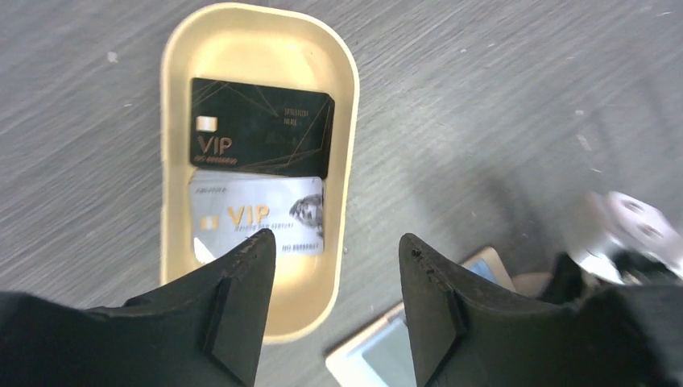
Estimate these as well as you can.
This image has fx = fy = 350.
[request] If the photo is cropped starting at the upper edge, would the pale credit card at (238,205) be removed before the dark credit card at (262,125)?
[reply] No.
[request] From the camera's perspective, if the gripper moves sideways to knock the pale credit card at (238,205) aside, is the gripper side farthest from the pale credit card at (238,205) its right or left?
[reply] Right.
[request] Trimming the image from the top edge downward, which of the pale credit card at (238,205) or the dark credit card at (262,125) stays visible longer?
[reply] The pale credit card.
[request] To centre the pale credit card at (238,205) in view, should the wrist camera pan right or left?
[reply] Left.
